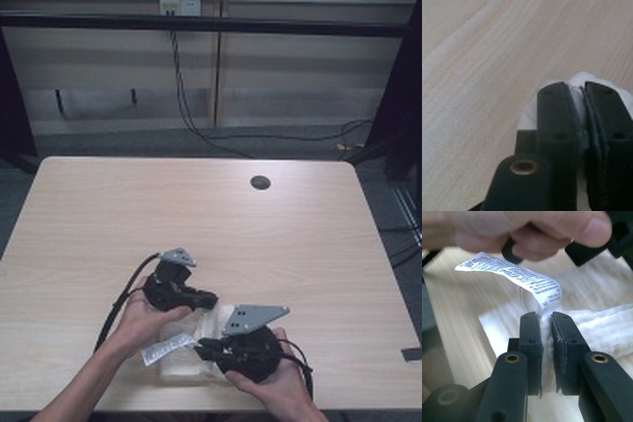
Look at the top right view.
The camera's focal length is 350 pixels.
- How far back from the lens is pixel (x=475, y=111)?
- approximately 14.1 cm
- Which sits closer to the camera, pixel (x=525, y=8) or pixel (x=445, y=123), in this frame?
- pixel (x=445, y=123)
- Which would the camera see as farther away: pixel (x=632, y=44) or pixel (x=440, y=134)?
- pixel (x=632, y=44)
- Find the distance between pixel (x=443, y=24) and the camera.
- approximately 15.4 cm
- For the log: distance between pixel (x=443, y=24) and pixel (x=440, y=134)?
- approximately 5.2 cm
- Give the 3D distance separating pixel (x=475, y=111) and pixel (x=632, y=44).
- approximately 9.8 cm
